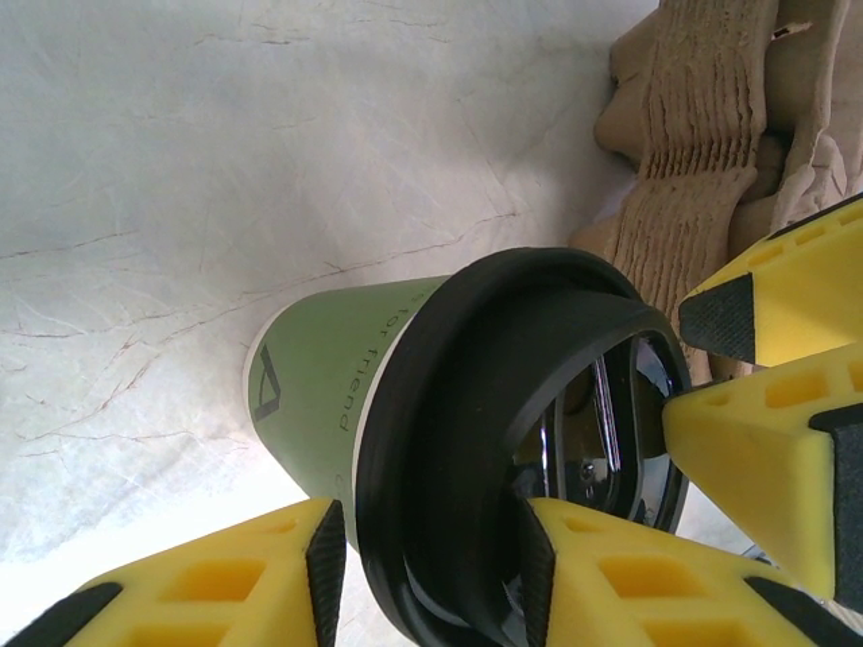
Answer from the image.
Q1. What's the lateral misalignment of the cup at column 325, row 391 relative to the jaws? Measure in cm.
A1. Left by 2.2 cm.

Q2. To point the jaws dead-on at the carrier at column 701, row 121, how much should they move horizontally and vertically in the end effector's frame? Measure in cm.
A2. Right by 11.7 cm, up by 5.2 cm.

Q3. camera to the cup at column 325, row 391 distance pls
Measure in cm.
A3. Roughly 11.6 cm.

Q4. Forward distance along the gripper's axis, fingertips to the carrier at column 701, row 121? Measure in cm.
A4. Roughly 16.8 cm.

Q5. In the wrist cam, what up/down offset separates the end effector's pointing axis from the cup at column 325, row 391? Measure in cm.
A5. Up by 0.9 cm.

